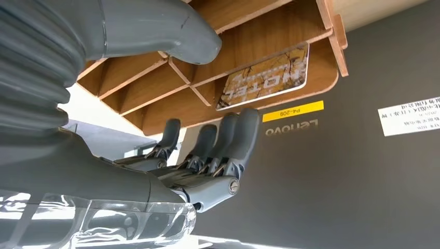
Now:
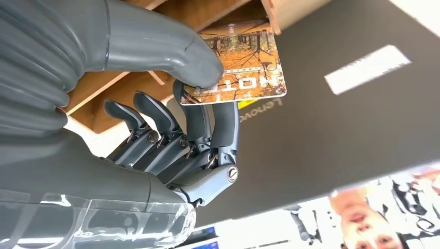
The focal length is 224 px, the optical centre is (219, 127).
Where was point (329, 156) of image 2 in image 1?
[358, 210]
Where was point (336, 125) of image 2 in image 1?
[377, 175]
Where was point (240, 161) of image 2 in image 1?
[259, 180]
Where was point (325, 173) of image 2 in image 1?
[348, 227]
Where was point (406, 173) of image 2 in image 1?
out of view
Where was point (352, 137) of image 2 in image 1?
[393, 196]
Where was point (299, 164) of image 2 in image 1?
[322, 206]
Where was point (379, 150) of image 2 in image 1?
[424, 225]
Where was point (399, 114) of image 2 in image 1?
out of view
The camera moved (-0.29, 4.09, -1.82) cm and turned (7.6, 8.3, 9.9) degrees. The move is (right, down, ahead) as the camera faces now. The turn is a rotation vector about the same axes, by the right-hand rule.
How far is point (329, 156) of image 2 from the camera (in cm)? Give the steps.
In image 1: (358, 210)
Lens distortion: small
With the camera's turn undone = (358, 210) rotated by (-7.6, -8.3, -9.9) degrees = (336, 215)
Parallax in y = 215 − 156 = 59 px
Pixels from centre = 215 − 127 = 88 px
Depth = (focal length × move down − pixels from centre × move ahead) ÷ parallax = (224 × 4.09 − 88 × (-1.82)) ÷ 59 = (916.16 − (-160.16)) ÷ 59 = 1076.32 ÷ 59 = 18.2 cm
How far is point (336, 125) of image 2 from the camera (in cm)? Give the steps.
In image 1: (377, 175)
Lens distortion: small
With the camera's turn undone = (377, 175) rotated by (-7.6, -8.3, -9.9) degrees = (344, 177)
Parallax in y = 177 − 125 = 52 px
Pixels from centre = 177 − 127 = 50 px
Depth = (focal length × move down − pixels from centre × move ahead) ÷ parallax = (224 × 4.09 − 50 × (-1.82)) ÷ 52 = (916.16 − (-91)) ÷ 52 = 1007.16 ÷ 52 = 19.4 cm
